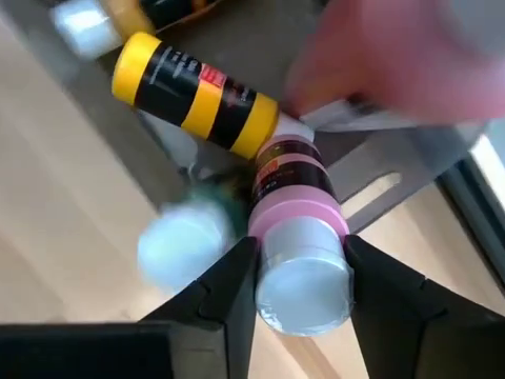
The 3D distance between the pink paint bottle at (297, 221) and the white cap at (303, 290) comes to 20 mm.
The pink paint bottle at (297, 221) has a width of 28 mm.
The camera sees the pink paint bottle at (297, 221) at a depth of 99 mm.
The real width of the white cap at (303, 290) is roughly 23 mm.
